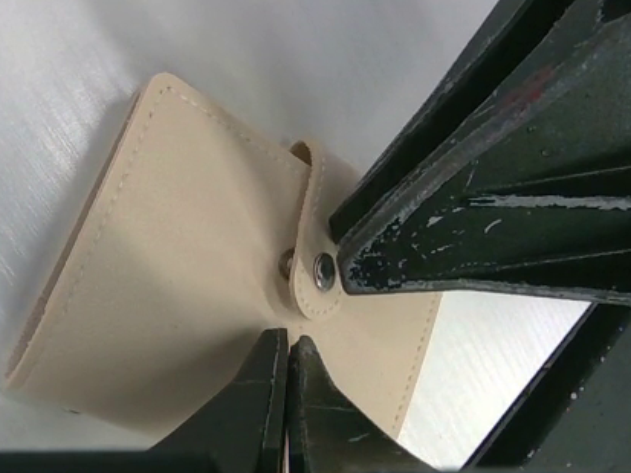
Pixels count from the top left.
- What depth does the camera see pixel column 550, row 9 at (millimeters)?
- about 125 millimeters
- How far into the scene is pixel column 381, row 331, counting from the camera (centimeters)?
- about 16.8 centimeters
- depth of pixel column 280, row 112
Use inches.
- about 6.6 inches
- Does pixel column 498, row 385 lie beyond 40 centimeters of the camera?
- no
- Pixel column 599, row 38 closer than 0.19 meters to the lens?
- yes
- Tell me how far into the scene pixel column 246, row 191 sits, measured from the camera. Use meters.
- about 0.144 meters
